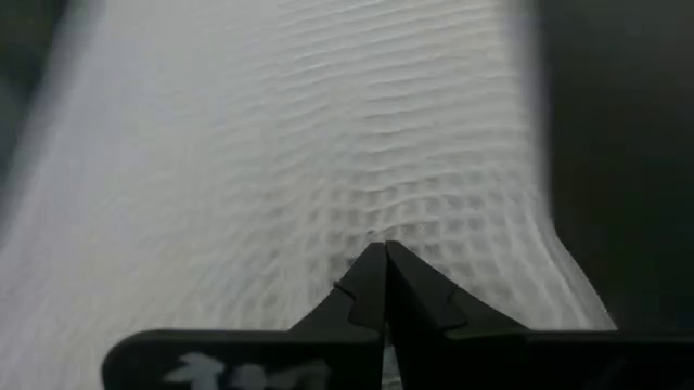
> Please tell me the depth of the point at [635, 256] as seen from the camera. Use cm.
9.8 cm.
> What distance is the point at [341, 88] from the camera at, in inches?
5.4 in.
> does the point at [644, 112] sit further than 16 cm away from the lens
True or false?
False.
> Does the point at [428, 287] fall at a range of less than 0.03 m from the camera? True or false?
False.
